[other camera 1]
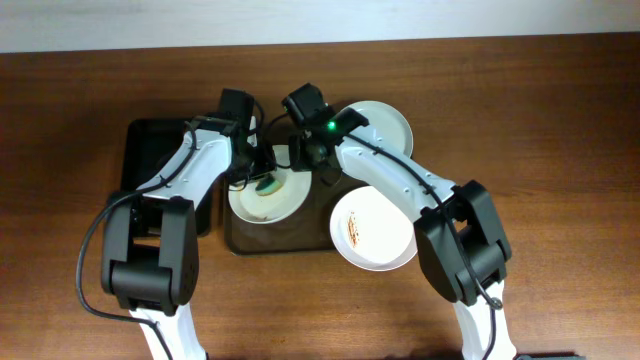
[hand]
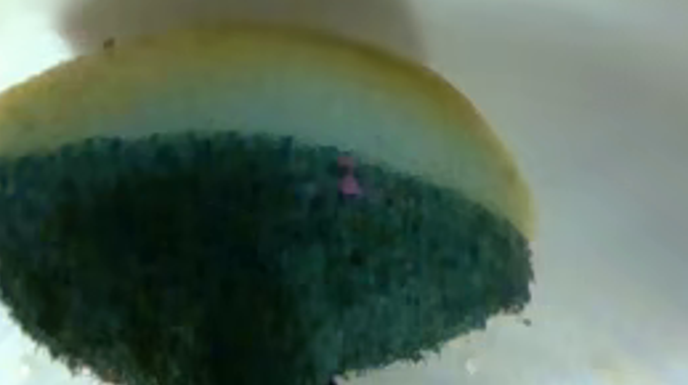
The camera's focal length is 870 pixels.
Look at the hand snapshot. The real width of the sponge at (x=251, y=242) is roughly forty-two millimetres.
